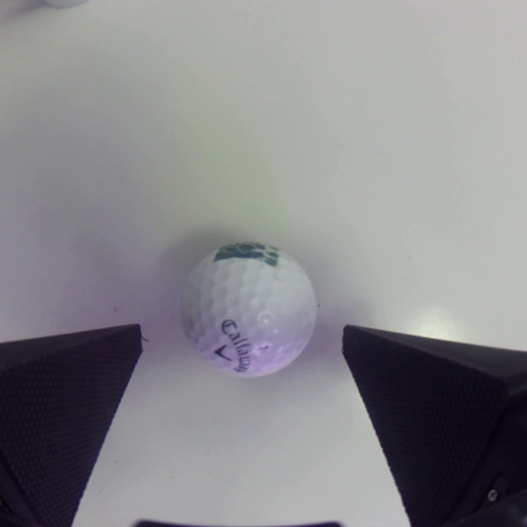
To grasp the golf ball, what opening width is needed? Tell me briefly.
About 1.6 inches, judging by the image.

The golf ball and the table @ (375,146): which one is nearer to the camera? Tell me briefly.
The golf ball is in front.

